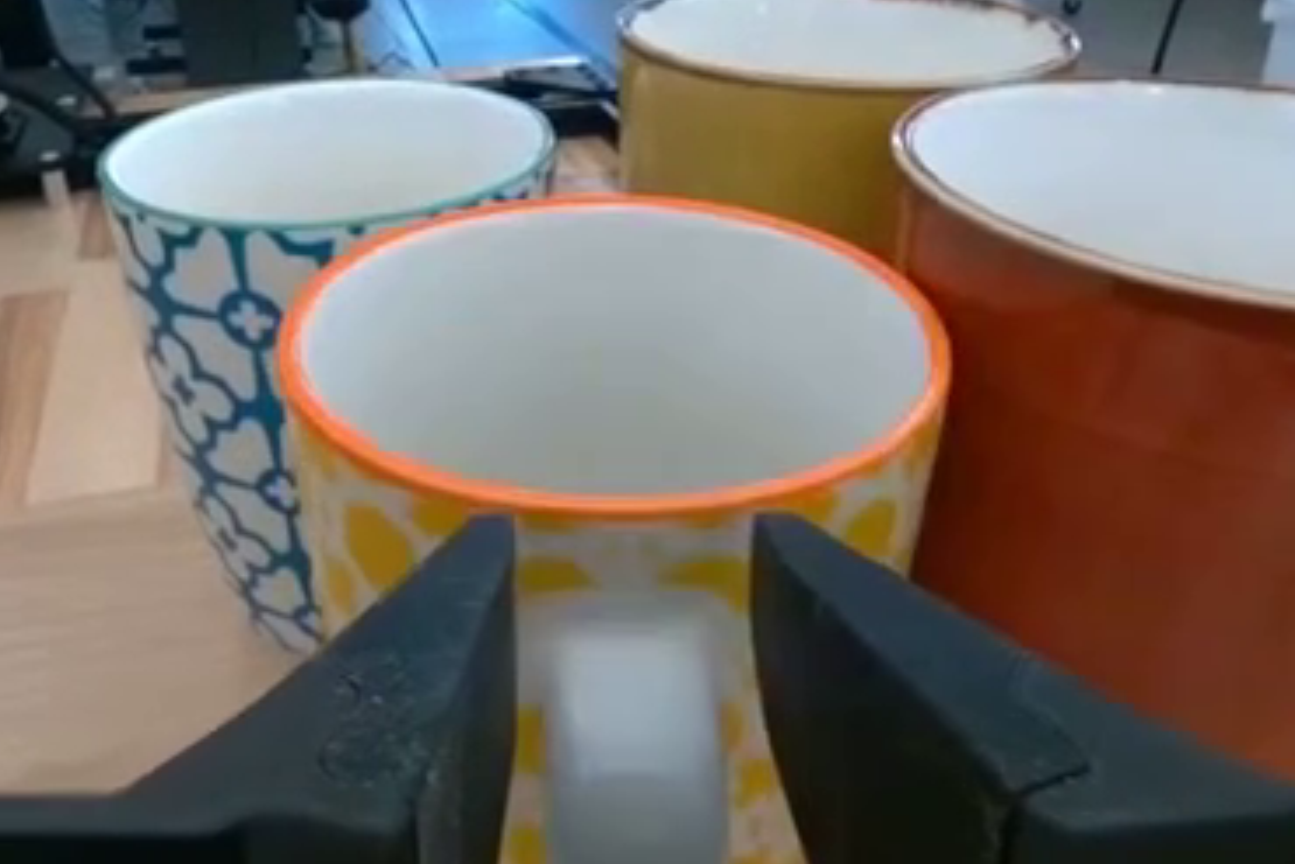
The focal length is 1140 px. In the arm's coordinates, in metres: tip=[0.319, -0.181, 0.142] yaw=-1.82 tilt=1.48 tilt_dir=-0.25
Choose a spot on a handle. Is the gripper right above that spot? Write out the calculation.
Handle: pixel (635, 757)
Where the gripper would land: (637, 656)
Gap right in the picture ≈ -0.001 m
Gap up in the picture ≈ -0.008 m
Picture right, in the arm's axes = (cos(yaw), sin(yaw)) = (cos(-1.82), sin(-1.82)) = (-0.247, -0.969)
Picture up, in the arm's axes = (-sin(yaw), cos(yaw)) = (0.969, -0.247)
Move = gap right × picture right + gap up × picture up = -0.001 × (-0.247, -0.969) + (-0.008) × (0.969, -0.247) = (-0.008, 0.003) m
Target = tip + move = (0.319, -0.181) + (-0.008, 0.003) = (0.311, -0.178) m
Distance to move = √((-0.008)² + 0.003²) = 0.009 m
Lined up (within 0.02 m)? 0.009 < 0.02, so yes
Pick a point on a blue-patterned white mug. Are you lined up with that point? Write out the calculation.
Blue-patterned white mug: pixel (271, 173)
Where the gripper would land: (637, 656)
Gap right in the picture ≈ -0.066 m
Gap up in the picture ≈ 0.136 m
Picture right, in the arm's axes = (cos(yaw), sin(yaw)) = (cos(-1.82), sin(-1.82)) = (-0.247, -0.969)
Picture up, in the arm's axes = (-sin(yaw), cos(yaw)) = (0.969, -0.247)
Move = gap right × picture right + gap up × picture up = -0.066 × (-0.247, -0.969) + 0.136 × (0.969, -0.247) = (0.148, 0.030) m
Target = tip + move = (0.319, -0.181) + (0.148, 0.030) = (0.467, -0.151) m
Distance to move = √(0.148² + 0.030²) = 0.151 m
Lined up (within 0.02 m)? 0.151 ≥ 0.02, so no
